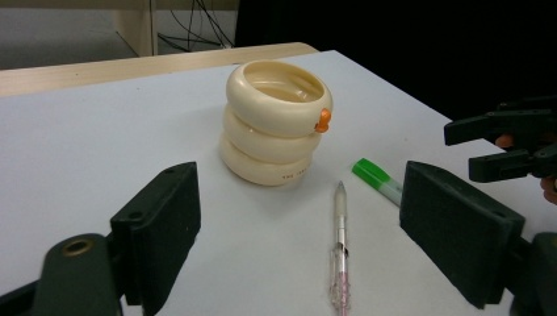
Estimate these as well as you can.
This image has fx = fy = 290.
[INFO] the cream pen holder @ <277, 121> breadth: 0.097 m
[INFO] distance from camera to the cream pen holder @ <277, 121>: 0.237 m
